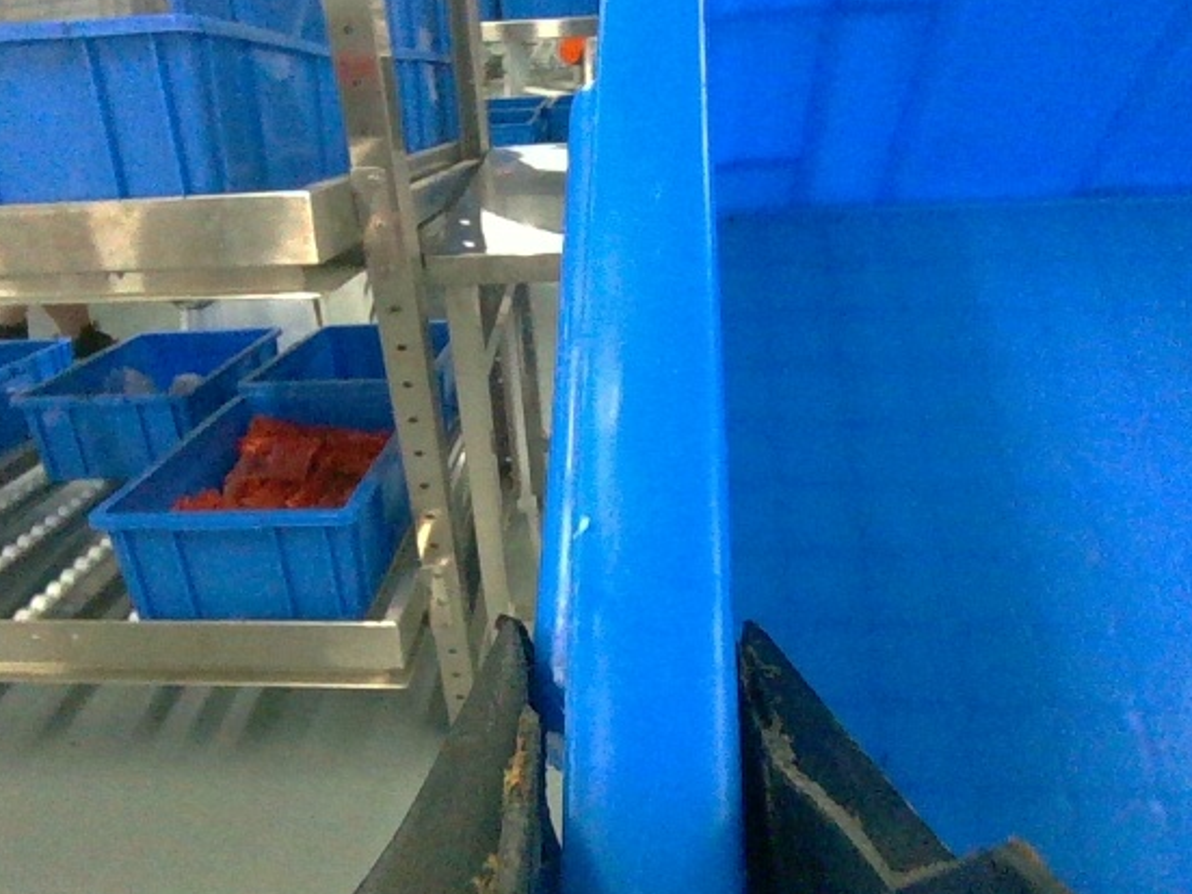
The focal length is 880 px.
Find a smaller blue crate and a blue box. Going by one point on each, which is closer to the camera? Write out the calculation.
Smaller blue crate: at (94, 431), depth ≈ 160.9 cm
Blue box: at (146, 102), depth ≈ 82.4 cm
Depths: 82.4 < 160.9
Answer: blue box
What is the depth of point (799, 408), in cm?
26.8
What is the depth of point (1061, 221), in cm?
28.9
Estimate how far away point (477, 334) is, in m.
1.134
